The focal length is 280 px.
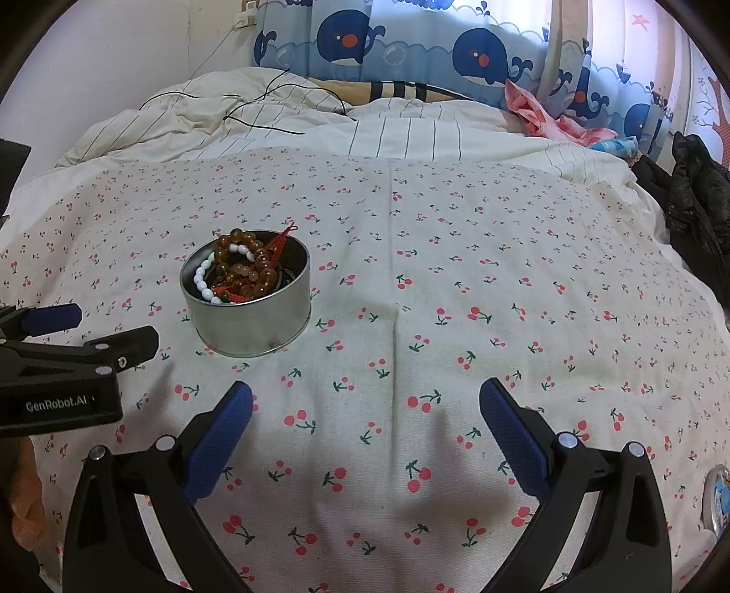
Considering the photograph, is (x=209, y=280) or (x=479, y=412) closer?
(x=479, y=412)

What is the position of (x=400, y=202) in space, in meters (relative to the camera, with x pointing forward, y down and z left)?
(0.327, -0.127, -0.041)

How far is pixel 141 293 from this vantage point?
20.7 cm

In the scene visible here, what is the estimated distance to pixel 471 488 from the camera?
117 millimetres

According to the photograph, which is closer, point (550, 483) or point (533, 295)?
point (550, 483)

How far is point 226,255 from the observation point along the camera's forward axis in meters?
0.208

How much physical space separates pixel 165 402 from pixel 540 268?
343mm

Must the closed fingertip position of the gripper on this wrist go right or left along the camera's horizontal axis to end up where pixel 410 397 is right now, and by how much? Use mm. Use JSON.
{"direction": "right", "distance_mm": 24}

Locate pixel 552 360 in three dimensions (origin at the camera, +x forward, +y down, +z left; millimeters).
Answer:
(178, 41, -142)

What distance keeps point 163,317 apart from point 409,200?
0.994ft

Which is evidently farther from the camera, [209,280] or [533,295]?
[533,295]

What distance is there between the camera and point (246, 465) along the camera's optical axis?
0.130 metres

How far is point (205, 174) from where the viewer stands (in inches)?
16.00

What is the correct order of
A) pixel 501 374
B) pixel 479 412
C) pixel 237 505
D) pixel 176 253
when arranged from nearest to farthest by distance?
1. pixel 237 505
2. pixel 479 412
3. pixel 501 374
4. pixel 176 253

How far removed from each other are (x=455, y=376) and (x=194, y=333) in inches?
7.51

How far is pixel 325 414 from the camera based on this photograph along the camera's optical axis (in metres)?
0.153

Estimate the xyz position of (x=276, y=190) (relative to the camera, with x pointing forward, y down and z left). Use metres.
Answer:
(0.351, -0.159, 0.125)

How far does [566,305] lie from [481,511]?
194mm

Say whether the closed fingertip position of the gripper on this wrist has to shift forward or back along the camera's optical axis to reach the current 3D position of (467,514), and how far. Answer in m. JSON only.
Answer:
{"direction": "back", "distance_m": 0.022}

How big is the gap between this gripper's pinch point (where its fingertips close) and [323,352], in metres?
0.060

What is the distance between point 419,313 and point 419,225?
5.34 inches

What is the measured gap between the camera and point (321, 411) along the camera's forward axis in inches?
6.11

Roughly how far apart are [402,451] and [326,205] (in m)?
0.292

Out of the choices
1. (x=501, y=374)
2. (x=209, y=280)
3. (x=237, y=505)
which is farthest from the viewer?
(x=209, y=280)

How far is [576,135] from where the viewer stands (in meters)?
0.660

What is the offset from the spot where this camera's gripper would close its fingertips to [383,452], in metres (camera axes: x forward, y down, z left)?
(0.010, 0.043, -0.008)

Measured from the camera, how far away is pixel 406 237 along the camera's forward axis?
0.281 meters
